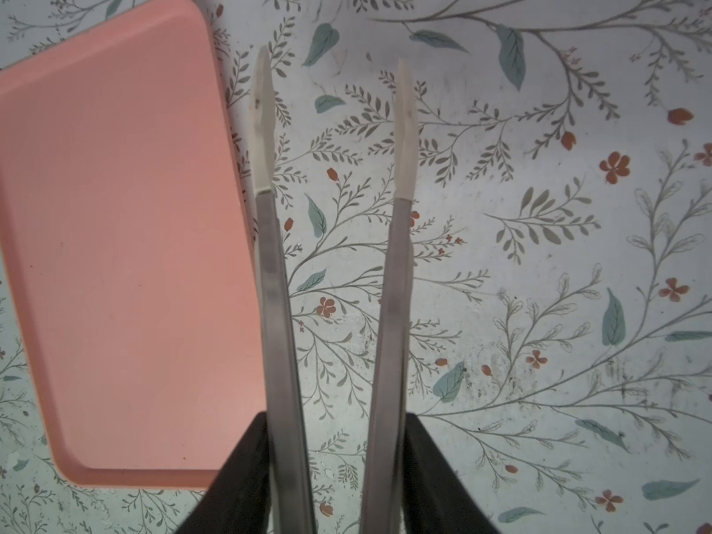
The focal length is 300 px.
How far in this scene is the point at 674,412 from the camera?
0.677ft

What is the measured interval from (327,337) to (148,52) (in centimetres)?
26.2

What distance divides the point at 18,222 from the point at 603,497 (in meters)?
0.547

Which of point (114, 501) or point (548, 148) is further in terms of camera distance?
point (114, 501)

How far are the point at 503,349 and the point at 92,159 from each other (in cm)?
37.3

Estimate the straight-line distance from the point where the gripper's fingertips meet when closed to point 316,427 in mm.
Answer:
178

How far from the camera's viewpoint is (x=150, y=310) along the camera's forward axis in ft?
0.859

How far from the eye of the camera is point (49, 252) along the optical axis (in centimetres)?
27.5

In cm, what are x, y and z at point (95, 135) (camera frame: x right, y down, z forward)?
(-23.3, -10.9, 24.9)

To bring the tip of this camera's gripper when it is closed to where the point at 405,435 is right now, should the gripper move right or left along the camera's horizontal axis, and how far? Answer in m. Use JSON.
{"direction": "right", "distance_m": 0.021}

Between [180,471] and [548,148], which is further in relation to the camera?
[180,471]

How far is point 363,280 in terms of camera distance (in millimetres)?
230

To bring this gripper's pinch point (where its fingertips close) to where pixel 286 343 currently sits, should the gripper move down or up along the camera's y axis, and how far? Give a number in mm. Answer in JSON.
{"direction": "up", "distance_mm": 28}

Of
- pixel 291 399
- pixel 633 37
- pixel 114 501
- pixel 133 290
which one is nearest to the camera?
pixel 291 399

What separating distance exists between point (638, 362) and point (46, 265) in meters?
0.499

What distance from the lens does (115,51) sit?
23.5 cm

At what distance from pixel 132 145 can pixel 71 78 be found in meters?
0.084

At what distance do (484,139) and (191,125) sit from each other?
0.223 meters

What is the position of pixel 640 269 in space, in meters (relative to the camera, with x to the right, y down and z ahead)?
(0.178, 0.002, 0.199)

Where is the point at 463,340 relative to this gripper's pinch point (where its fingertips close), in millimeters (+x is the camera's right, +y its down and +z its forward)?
(84, 2, 128)

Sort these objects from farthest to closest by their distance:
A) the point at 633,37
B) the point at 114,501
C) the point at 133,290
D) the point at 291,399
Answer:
the point at 114,501, the point at 133,290, the point at 633,37, the point at 291,399

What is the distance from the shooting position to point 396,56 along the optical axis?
0.677ft

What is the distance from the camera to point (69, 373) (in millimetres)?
290

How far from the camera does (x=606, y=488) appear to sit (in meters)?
0.219

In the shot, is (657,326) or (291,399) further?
(657,326)

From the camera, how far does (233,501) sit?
61 millimetres

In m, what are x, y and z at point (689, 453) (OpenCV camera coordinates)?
(0.214, 0.112, 0.208)
